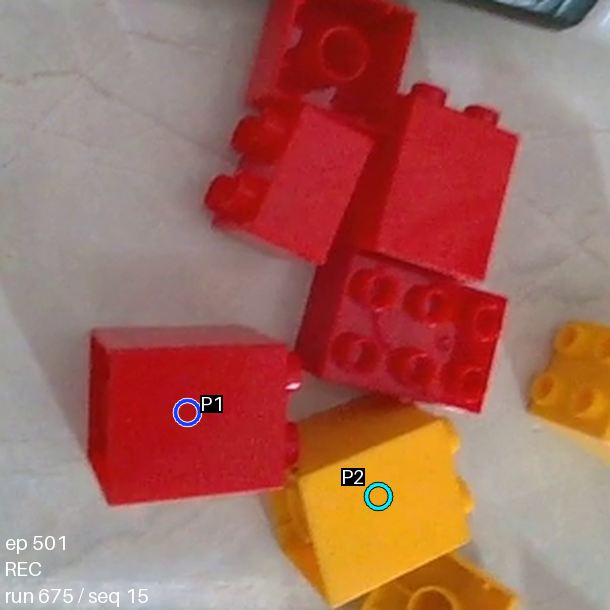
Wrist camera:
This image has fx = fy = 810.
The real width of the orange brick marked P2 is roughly 5.0 centimeters.
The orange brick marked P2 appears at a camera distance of 18.2 centimeters.
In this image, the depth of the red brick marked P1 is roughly 16.5 centimeters.
